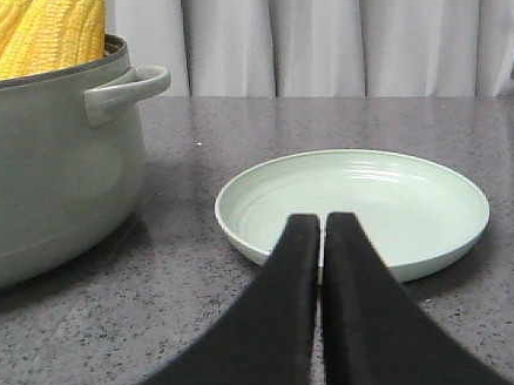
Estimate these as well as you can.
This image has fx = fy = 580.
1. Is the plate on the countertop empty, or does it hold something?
The plate is empty.
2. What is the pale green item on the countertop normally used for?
It is normally used for holding or serving food.
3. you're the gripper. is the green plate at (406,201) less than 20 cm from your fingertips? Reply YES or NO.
NO.
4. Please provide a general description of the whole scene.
A pale green plate rests on a speckled grey countertop in front of white panelling. To the left stands a grey pot-like container with a handle, with something yellow and bumpy, resembling corn, at its top. A dark, blurred T-shaped form, possibly part of the gripper, extends upward from the bottom edge of the view.
